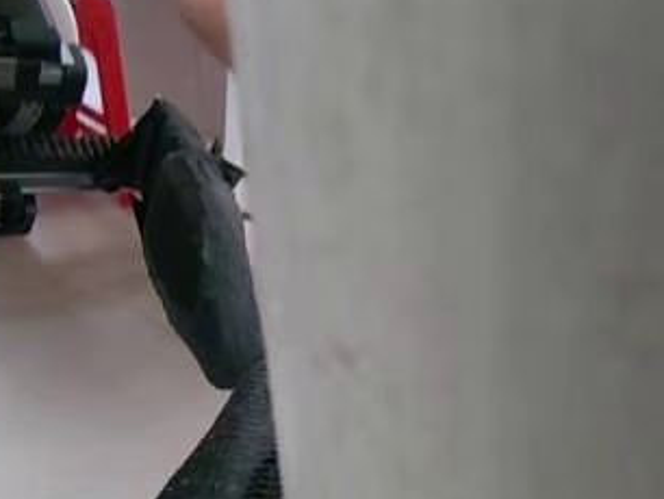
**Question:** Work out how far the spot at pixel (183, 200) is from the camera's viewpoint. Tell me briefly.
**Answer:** Around 0.191 m.

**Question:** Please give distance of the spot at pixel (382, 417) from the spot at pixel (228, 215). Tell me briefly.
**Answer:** ~0.138 m

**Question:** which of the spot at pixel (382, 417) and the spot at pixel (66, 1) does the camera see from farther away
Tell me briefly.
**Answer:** The spot at pixel (66, 1) is further.

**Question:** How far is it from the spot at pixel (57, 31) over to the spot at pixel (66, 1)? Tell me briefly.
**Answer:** I get 0.009 m.

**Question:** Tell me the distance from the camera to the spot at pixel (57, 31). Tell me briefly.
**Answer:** 0.203 m.

